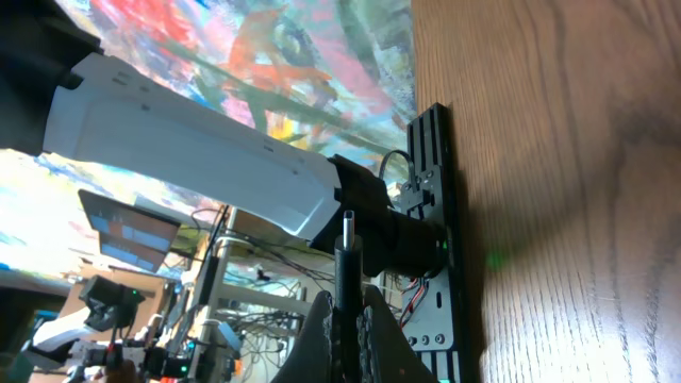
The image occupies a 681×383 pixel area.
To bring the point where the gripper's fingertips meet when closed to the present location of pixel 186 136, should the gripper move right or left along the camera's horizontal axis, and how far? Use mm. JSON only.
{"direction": "left", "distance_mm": 97}

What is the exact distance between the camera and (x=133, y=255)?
1878mm

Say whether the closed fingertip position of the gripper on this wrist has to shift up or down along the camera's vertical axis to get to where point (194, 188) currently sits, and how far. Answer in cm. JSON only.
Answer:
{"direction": "up", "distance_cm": 3.5}

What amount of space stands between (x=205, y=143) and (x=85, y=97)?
6.9 centimetres

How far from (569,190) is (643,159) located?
5.3 centimetres

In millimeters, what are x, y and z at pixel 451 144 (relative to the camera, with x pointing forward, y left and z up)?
(434, -144, 57)

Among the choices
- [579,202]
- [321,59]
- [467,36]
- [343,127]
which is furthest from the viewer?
[343,127]

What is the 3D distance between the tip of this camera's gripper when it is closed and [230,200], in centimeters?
17.7

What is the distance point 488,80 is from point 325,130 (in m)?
0.727

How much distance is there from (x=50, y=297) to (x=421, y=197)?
5101 mm

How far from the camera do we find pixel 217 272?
1.319m

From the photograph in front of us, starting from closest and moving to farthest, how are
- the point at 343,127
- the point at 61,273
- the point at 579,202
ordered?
the point at 579,202, the point at 343,127, the point at 61,273

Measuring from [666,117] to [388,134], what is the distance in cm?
85.5

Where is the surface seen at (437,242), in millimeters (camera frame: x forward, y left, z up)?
(354, -103, -54)

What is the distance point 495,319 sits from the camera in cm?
30.9

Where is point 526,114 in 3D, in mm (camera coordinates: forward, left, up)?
(351, -193, 77)

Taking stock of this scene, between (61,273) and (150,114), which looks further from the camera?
(61,273)

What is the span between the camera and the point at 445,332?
1.040 feet

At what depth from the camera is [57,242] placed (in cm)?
245.2

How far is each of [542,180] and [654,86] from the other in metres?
0.102

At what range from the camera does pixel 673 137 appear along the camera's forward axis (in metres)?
0.237

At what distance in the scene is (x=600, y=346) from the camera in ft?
0.769

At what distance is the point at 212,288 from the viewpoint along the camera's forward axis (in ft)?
4.227

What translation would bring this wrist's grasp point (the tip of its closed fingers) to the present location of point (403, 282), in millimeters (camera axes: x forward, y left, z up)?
(265, -70, -62)

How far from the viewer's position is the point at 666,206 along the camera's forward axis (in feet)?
0.748

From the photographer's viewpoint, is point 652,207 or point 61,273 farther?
point 61,273
